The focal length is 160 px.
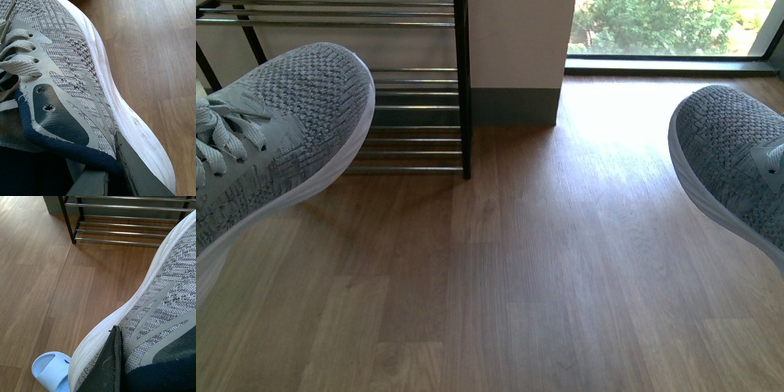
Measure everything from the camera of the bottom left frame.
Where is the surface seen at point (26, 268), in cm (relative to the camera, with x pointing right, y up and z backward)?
(-32.3, 11.6, -75.5)

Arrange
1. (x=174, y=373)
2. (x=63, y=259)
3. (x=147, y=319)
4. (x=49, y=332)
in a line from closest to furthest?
(x=174, y=373) → (x=147, y=319) → (x=49, y=332) → (x=63, y=259)

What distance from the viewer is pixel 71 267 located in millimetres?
729

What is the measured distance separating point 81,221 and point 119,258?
266 mm

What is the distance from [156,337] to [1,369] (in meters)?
0.64

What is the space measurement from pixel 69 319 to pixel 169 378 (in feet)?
1.88

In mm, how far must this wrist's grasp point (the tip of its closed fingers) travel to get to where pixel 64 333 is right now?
520

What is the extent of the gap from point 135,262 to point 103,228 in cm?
22.8

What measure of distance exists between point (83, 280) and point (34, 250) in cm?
31.7

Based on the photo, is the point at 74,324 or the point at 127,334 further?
the point at 74,324

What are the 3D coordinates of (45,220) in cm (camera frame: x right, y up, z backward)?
(-29.7, 41.2, -93.2)

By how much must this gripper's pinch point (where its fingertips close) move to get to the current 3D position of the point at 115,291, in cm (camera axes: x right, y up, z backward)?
(5.5, 3.2, -54.1)

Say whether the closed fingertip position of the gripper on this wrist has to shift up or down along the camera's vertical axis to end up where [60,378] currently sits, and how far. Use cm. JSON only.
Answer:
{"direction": "down", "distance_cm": 21.9}

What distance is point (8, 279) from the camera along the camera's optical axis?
734 millimetres

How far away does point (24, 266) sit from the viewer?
2.500 feet

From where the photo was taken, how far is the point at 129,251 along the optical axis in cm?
74.3

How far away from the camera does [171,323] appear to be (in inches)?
2.79

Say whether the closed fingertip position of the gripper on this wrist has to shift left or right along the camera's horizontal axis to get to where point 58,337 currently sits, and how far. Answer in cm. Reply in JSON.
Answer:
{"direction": "left", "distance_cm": 15.4}

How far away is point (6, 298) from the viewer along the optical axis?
68.5 centimetres

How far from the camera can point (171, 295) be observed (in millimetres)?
86

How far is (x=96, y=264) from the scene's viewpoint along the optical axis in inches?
28.41

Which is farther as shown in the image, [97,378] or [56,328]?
[56,328]

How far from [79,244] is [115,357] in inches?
30.71

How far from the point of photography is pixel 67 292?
66.9cm

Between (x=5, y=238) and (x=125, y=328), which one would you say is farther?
(x=5, y=238)

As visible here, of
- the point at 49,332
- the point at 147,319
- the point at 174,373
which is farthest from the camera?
the point at 49,332

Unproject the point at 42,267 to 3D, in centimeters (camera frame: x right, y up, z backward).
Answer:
(-24.9, 11.9, -74.8)
